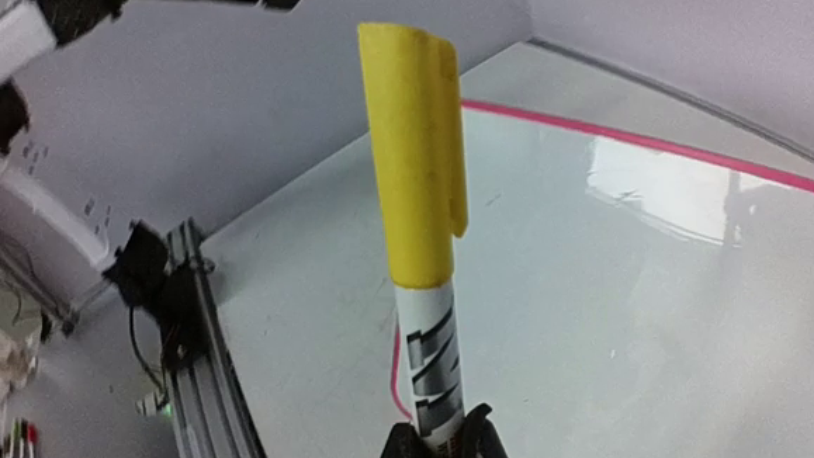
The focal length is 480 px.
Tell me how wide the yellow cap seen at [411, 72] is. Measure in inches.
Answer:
0.6
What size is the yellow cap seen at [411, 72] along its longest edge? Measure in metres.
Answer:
0.041
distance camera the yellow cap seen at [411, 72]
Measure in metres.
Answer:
0.071
